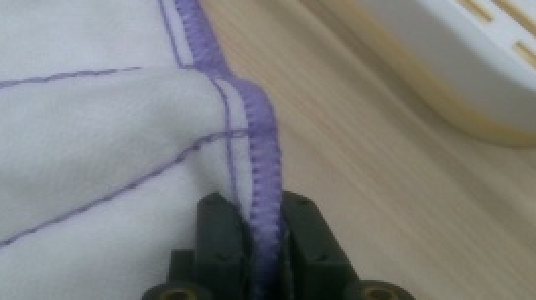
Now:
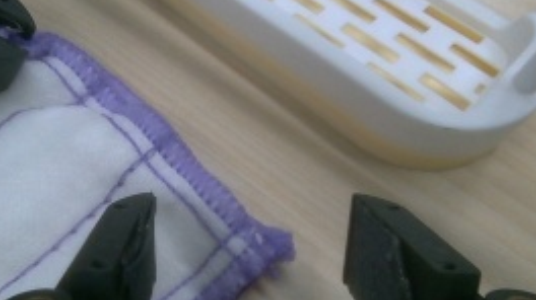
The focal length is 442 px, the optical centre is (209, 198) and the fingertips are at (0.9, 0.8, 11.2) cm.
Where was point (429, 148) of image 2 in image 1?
[516, 120]
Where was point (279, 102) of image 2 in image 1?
[355, 50]
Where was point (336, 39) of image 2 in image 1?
out of view
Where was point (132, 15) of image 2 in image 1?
out of view
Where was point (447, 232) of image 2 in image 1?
[515, 212]
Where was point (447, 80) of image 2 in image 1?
out of view
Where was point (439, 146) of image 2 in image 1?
[529, 119]
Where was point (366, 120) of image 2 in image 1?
[453, 80]
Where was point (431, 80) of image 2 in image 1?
[524, 49]
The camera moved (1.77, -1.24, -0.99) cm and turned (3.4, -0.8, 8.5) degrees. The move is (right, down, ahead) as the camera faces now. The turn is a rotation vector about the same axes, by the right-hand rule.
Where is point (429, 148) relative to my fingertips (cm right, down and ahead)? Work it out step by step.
In image 1: (516, 120)
Lens distortion: small
Corrected for the turn = (516, 120) rotated by (-3.4, 0.8, -8.5) degrees = (509, 101)
Disparity in x = 509 − 429 = 80 px
Pixels from centre = 509 − 209 = 300 px
Depth = (focal length × move right − pixels from centre × move ahead) / disparity = (442 × 1.77 − 300 × (-0.99)) / 80 = (782.34 − (-297)) / 80 = 1079.34 / 80 = 13.5 cm
Right of the camera = (x − centre x) × depth / focal length = (429 − 209) × 13.5 / 442 = 6.7 cm
Down from the camera = (y − centre y) × depth / focal length = (148 − 198) × 13.5 / 442 = -1.5 cm
Offset = (right, down, depth) − fingertips = (6.7, -1.5, 13.5) − (0.9, 0.8, 11.2) = (5.8, -2.3, 2.3) cm
Between the fingers? no
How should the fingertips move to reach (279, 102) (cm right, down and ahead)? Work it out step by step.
In image 1: (355, 50)
Lens distortion: small
Corrected for the turn = (355, 50) rotated by (-3.4, 0.8, -8.5) degrees = (338, 58)
Disparity in x = 338 − 279 = 59 px
Pixels from centre = 338 − 209 = 129 px
Depth = (focal length × move right − pixels from centre × move ahead) / disparity = (442 × 1.77 − 129 × (-0.99)) / 59 = (782.34 − (-127.71)) / 59 = 910.05 / 59 = 15.4 cm
Right of the camera = (x − centre x) × depth / focal length = (279 − 209) × 15.4 / 442 = 2.4 cm
Down from the camera = (y − centre y) × depth / focal length = (102 − 198) × 15.4 / 442 = -3.3 cm
Offset = (right, down, depth) − fingertips = (2.4, -3.3, 15.4) − (0.9, 0.8, 11.2) = (1.5, -4.1, 4.2) cm
Between the fingers? no
